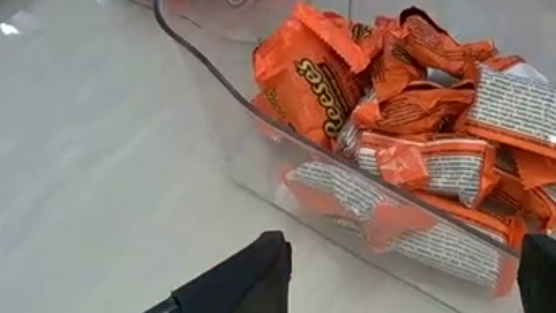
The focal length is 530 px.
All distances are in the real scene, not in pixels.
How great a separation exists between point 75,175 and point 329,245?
14.0cm

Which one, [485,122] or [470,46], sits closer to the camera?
[485,122]

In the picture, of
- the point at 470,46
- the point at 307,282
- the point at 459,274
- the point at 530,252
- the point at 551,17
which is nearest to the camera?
the point at 530,252

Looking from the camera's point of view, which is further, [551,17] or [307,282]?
[551,17]

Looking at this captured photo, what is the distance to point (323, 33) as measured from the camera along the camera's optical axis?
0.28m

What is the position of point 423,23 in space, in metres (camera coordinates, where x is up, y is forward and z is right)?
(0.072, 0.279, 0.080)

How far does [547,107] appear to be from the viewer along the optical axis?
0.23m

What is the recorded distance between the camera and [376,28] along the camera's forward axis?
0.32m

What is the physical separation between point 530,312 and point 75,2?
0.36 meters

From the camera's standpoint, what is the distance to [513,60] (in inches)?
10.76

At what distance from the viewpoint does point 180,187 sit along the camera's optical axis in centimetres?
28.5

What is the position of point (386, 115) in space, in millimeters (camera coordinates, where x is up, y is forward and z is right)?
(20, 256, 54)

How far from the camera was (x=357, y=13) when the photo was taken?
0.35 meters

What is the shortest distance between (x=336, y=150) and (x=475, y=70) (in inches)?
3.17

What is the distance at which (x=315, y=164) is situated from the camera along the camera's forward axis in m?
0.24

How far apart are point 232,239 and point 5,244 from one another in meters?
0.11

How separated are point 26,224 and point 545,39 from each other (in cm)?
33.3

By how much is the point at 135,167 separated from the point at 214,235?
0.06 m

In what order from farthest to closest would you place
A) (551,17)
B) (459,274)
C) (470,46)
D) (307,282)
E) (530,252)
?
(551,17) → (470,46) → (307,282) → (459,274) → (530,252)

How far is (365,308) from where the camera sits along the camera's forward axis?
9.53 inches

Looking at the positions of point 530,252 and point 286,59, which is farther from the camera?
point 286,59

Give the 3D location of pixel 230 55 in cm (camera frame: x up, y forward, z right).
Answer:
(6.1, 32.6, -2.7)

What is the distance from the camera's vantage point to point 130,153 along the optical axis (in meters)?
0.30
